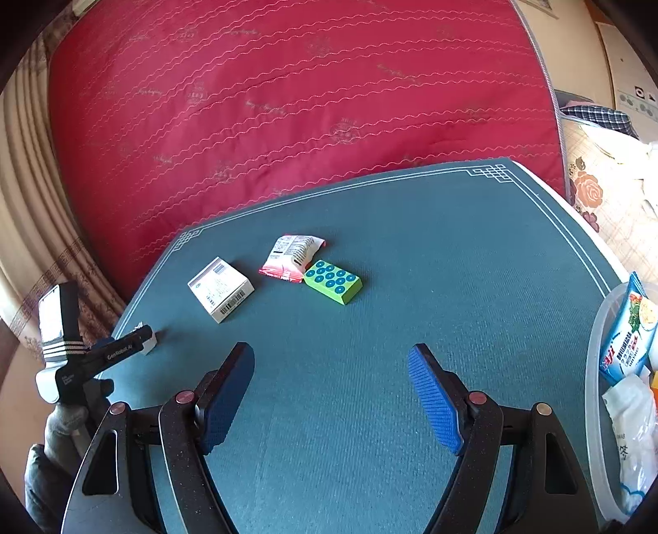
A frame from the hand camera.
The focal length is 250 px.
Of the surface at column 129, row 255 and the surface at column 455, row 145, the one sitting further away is the surface at column 129, row 255.
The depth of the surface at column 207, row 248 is forty-four centimetres.
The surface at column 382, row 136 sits forty-nine centimetres from the camera.
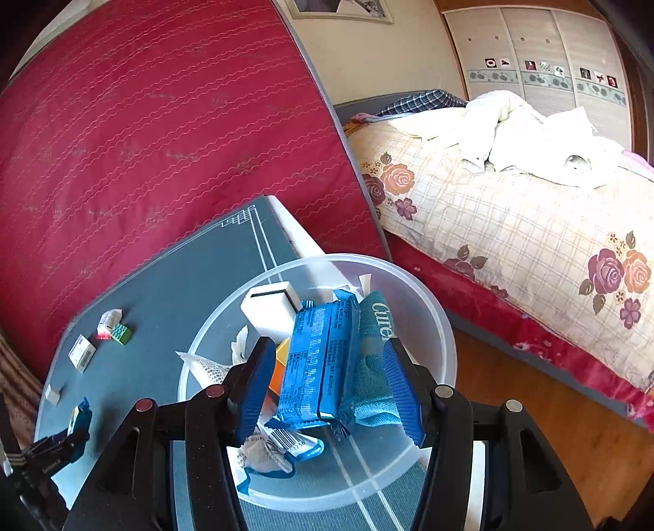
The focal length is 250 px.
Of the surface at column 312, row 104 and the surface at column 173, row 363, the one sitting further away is the surface at column 312, row 104.
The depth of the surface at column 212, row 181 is sixty-two centimetres.
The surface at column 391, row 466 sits ten centimetres from the camera.
